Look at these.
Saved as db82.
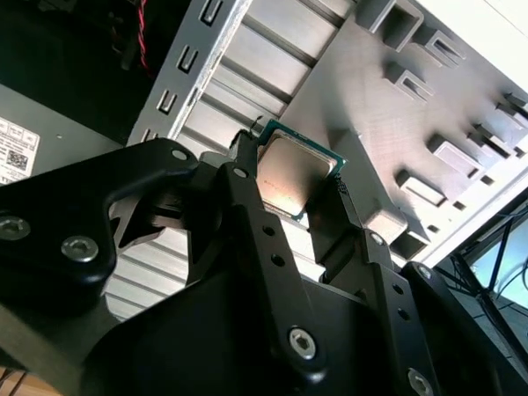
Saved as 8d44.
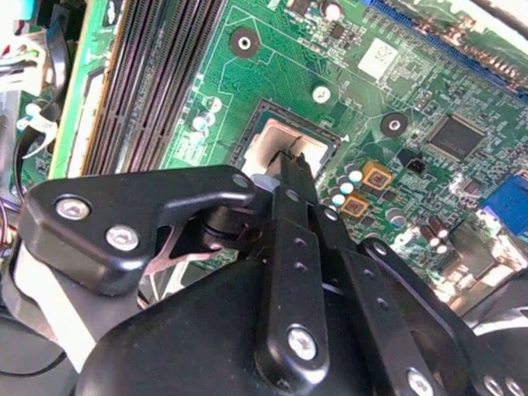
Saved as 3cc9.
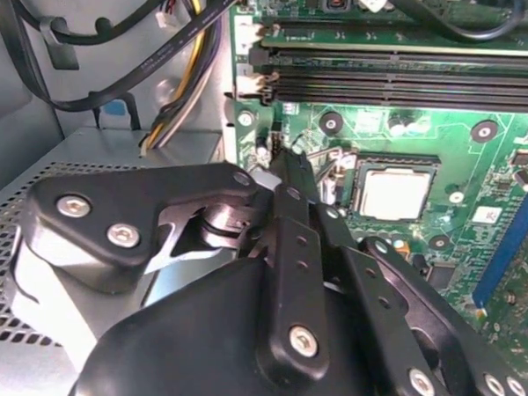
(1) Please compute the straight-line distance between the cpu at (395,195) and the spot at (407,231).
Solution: Approximately 3.6 cm.
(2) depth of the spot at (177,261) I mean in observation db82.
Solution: It's roughly 45.0 cm from the lens.
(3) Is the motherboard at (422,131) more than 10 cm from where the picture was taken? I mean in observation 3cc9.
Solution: yes
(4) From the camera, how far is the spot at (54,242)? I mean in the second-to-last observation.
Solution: It's roughly 6.5 cm from the lens.
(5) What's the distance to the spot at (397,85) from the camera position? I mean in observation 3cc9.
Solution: The camera is 15.7 cm from the spot at (397,85).
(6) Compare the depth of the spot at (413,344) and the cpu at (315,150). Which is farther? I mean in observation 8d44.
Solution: The cpu at (315,150) is further.
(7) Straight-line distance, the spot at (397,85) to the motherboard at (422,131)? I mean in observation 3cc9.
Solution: The distance is about 3.1 cm.
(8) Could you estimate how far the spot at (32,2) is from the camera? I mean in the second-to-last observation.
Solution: Around 11.4 cm.
